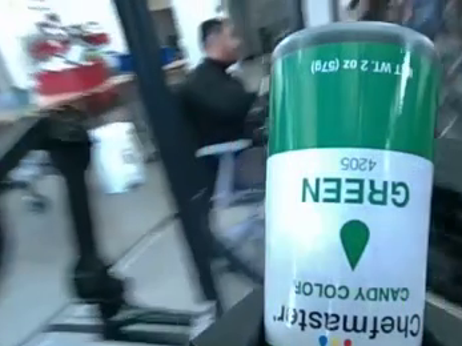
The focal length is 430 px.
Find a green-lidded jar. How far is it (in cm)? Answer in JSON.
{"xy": [356, 71], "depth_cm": 7.6}
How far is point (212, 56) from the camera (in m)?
2.590
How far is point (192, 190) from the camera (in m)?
0.631
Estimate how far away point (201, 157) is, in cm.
237.3
